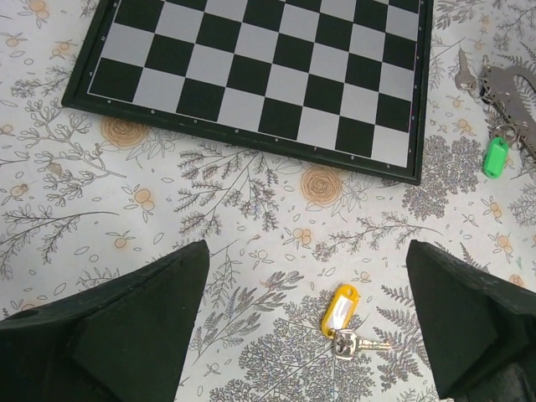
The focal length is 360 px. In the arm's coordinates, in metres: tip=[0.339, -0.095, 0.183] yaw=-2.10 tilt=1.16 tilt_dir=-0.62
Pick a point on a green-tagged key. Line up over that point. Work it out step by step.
Green-tagged key: at (497, 152)
Going straight down, the gripper lands at: (267, 279)
Offset right in the picture ≈ 0.242 m
Offset up in the picture ≈ 0.136 m
Picture right, in the arm's axes = (cos(yaw), sin(yaw)) = (cos(-2.10), sin(-2.10)) = (-0.505, -0.863)
Picture up, in the arm's axes = (-sin(yaw), cos(yaw)) = (0.863, -0.505)
Move = offset right × picture right + offset up × picture up = 0.242 × (-0.505, -0.863) + 0.136 × (0.863, -0.505) = (-0.005, -0.278) m
Target = tip + move = (0.339, -0.095) + (-0.005, -0.278) = (0.334, -0.373) m
Distance to move = √((-0.005)² + (-0.278)²) = 0.278 m
Lined up before the move (within 0.02 m)? 0.278 ≥ 0.02, so no
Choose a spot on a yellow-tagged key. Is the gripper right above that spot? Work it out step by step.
Yellow-tagged key: at (339, 313)
Going straight down, the gripper lands at: (267, 279)
Offset right in the picture ≈ 0.063 m
Offset up in the picture ≈ -0.028 m
Picture right, in the arm's axes = (cos(yaw), sin(yaw)) = (cos(-2.10), sin(-2.10)) = (-0.505, -0.863)
Picture up, in the arm's axes = (-sin(yaw), cos(yaw)) = (0.863, -0.505)
Move = offset right × picture right + offset up × picture up = 0.063 × (-0.505, -0.863) + (-0.028) × (0.863, -0.505) = (-0.056, -0.040) m
Target = tip + move = (0.339, -0.095) + (-0.056, -0.040) = (0.283, -0.135) m
Distance to move = √((-0.056)² + (-0.040)²) = 0.069 m
Lined up (within 0.02 m)? 0.069 ≥ 0.02, so no
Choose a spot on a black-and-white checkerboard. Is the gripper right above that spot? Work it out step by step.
Black-and-white checkerboard: at (290, 71)
Going straight down, the gripper lands at: (267, 279)
Offset right in the picture ≈ 0.013 m
Offset up in the picture ≈ 0.190 m
Picture right, in the arm's axes = (cos(yaw), sin(yaw)) = (cos(-2.10), sin(-2.10)) = (-0.505, -0.863)
Picture up, in the arm's axes = (-sin(yaw), cos(yaw)) = (0.863, -0.505)
Move = offset right × picture right + offset up × picture up = 0.013 × (-0.505, -0.863) + 0.190 × (0.863, -0.505) = (0.157, -0.107) m
Target = tip + move = (0.339, -0.095) + (0.157, -0.107) = (0.496, -0.202) m
Distance to move = √(0.157² + (-0.107)²) = 0.190 m
Lined up (within 0.02 m)? 0.190 ≥ 0.02, so no
